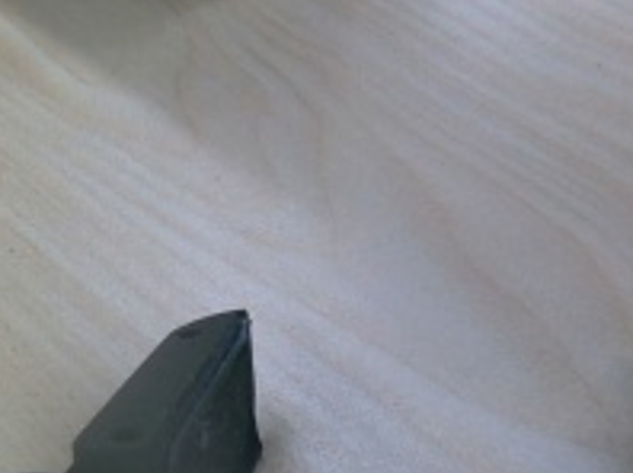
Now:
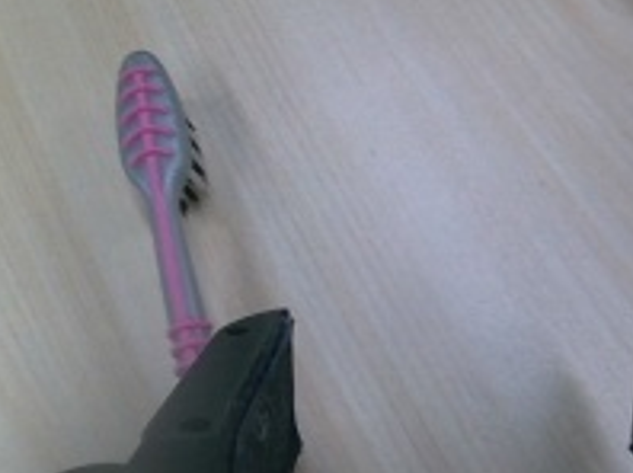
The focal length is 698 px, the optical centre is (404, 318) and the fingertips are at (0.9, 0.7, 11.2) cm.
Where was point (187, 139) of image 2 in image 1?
out of view
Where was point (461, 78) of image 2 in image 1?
out of view
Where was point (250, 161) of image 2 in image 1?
out of view
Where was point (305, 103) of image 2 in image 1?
out of view
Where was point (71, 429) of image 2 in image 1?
out of view
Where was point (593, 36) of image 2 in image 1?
[68, 108]
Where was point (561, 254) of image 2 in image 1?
[32, 313]
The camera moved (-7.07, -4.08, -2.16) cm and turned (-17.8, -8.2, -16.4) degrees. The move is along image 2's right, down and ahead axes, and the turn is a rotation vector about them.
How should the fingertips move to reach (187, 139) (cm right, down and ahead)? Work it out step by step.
Same point in image 1: out of view, so can't triangulate
Depth ≈ 13.3 cm
Right of the camera = (x - centre x) * depth / focal length = (187 - 404) * 13.3 / 698 = -4.1 cm
Down from the camera = (y - centre y) * depth / focal length = (139 - 318) * 13.3 / 698 = -3.4 cm
From the fingertips = (right, down, depth) - fingertips = (-4.1, -3.4, 13.3) - (0.9, 0.7, 11.2) = (-5.0, -4.1, 2.1) cm
Would the fingertips close on that exact spot? no
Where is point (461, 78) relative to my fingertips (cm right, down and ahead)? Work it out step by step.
Same point in image 1: out of view, so can't triangulate
Depth ≈ 15.0 cm
Right of the camera = (x - centre x) * depth / focal length = (461 - 404) * 15.0 / 698 = 1.2 cm
Down from the camera = (y - centre y) * depth / focal length = (78 - 318) * 15.0 / 698 = -5.2 cm
From the fingertips = (right, down, depth) - fingertips = (1.2, -5.2, 15.0) - (0.9, 0.7, 11.2) = (0.3, -5.9, 3.8) cm
Would the fingertips close on that exact spot? no
